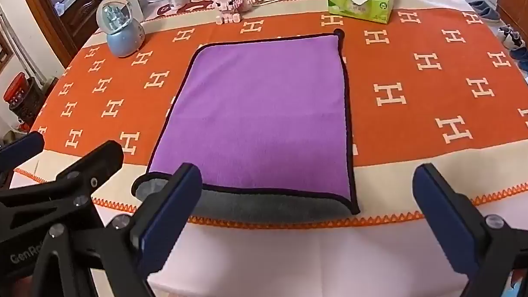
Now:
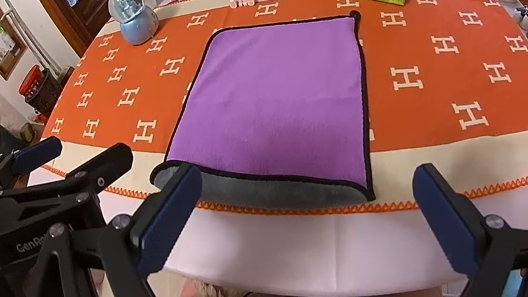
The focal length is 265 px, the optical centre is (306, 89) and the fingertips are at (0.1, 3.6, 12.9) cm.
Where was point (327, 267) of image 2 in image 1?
[313, 282]
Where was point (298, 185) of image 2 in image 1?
[282, 199]
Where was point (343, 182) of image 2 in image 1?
[328, 195]
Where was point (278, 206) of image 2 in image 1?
[261, 220]
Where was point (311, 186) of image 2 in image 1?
[295, 200]
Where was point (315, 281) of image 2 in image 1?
[301, 296]
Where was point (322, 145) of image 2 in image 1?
[305, 160]
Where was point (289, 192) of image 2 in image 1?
[273, 206]
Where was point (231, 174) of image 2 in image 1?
[214, 187]
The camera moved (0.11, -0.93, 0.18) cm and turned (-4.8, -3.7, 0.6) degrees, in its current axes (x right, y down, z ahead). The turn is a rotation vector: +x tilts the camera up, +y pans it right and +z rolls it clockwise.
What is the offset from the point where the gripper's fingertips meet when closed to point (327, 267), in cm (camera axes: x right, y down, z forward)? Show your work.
Match in image 1: (313, 282)
Lens distortion: too large to triangulate
Estimated depth ≈ 24.4 cm
Right of the camera ≈ 2.3 cm
Down from the camera ≈ 19.7 cm
Offset = (right, down, depth) − fingertips = (2.3, 19.7, 24.4) − (0.1, 3.6, 12.9) = (2.2, 16.1, 11.5) cm
Between the fingers? no
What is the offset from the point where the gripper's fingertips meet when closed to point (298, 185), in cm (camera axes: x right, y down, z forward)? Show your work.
Match in image 1: (282, 199)
Lens distortion: too large to triangulate
Estimated depth ≈ 28.8 cm
Right of the camera ≈ -0.9 cm
Down from the camera ≈ 11.0 cm
Offset = (right, down, depth) − fingertips = (-0.9, 11.0, 28.8) − (0.1, 3.6, 12.9) = (-1.0, 7.4, 15.9) cm
Between the fingers? no
